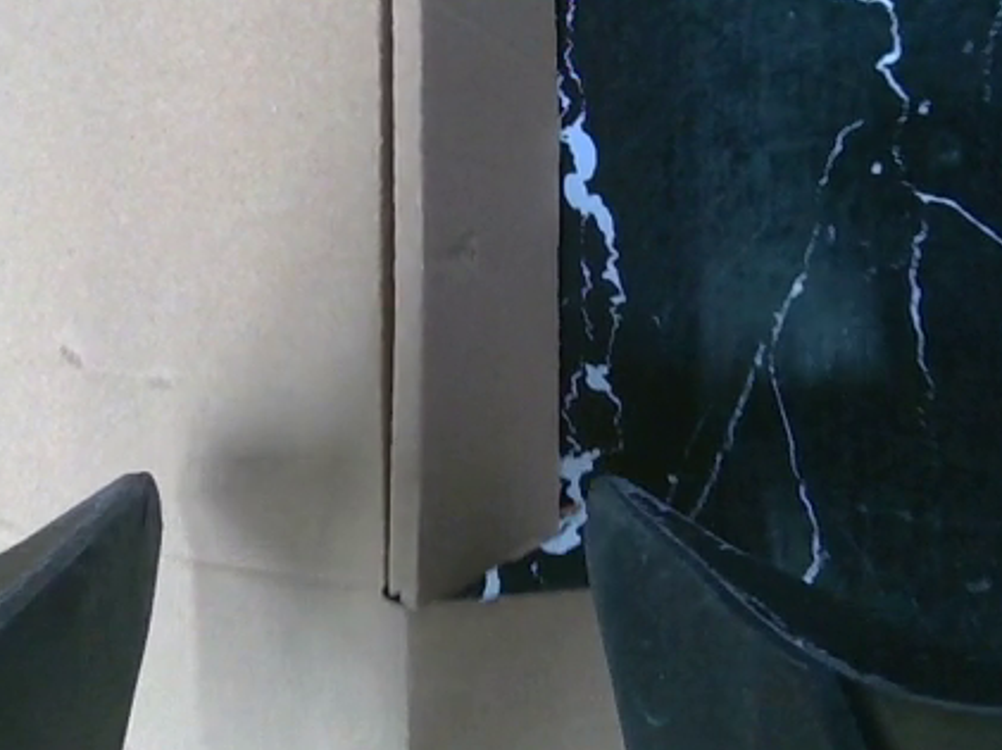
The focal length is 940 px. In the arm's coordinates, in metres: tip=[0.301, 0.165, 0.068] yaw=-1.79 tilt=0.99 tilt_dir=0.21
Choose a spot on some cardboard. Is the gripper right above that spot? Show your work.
Cardboard: at (89, 136)
Going straight down, the gripper lands at: (369, 496)
Error right in the image ≈ -0.053 m
Error up in the image ≈ 0.062 m
Image right, in the arm's axes = (cos(yaw), sin(yaw)) = (cos(-1.79), sin(-1.79)) = (-0.217, -0.976)
Image up, in the arm's axes = (-sin(yaw), cos(yaw)) = (0.976, -0.217)
Move = error right × image right + error up × image up = -0.053 × (-0.217, -0.976) + 0.062 × (0.976, -0.217) = (0.072, 0.038) m
New position = tip + move = (0.301, 0.165) + (0.072, 0.038) = (0.373, 0.203) m
Length of the move = √(0.072² + 0.038²) = 0.081 m
Lined up (within 0.02 m)? 0.081 ≥ 0.02, so no
